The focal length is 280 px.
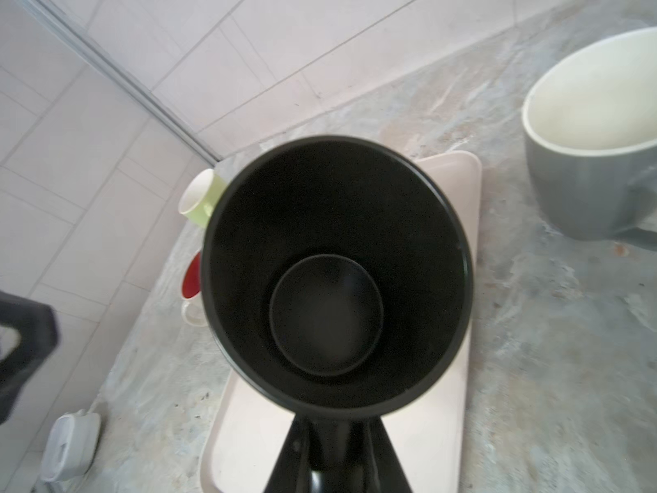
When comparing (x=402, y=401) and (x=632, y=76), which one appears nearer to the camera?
(x=402, y=401)

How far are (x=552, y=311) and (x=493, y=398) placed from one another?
0.247 feet

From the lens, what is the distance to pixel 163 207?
2.471 feet

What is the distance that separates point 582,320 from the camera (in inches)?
7.35

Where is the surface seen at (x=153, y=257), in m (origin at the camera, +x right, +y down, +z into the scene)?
(-0.447, 0.029, 0.727)

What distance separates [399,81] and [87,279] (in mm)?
743

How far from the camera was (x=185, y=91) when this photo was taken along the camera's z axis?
26.53 inches

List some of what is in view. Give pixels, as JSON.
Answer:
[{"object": "grey mug", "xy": [627, 137]}]

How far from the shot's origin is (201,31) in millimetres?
540

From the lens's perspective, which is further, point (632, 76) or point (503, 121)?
point (503, 121)

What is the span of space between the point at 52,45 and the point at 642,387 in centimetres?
100.3

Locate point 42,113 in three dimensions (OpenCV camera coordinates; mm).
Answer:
(-581, -252, 600)

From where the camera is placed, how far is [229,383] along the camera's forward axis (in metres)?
0.35

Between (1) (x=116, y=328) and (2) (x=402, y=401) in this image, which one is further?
(1) (x=116, y=328)

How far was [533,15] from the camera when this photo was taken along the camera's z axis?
14.16 inches

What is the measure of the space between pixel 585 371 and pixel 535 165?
0.430ft

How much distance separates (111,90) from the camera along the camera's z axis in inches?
27.03

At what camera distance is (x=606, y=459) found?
150 mm
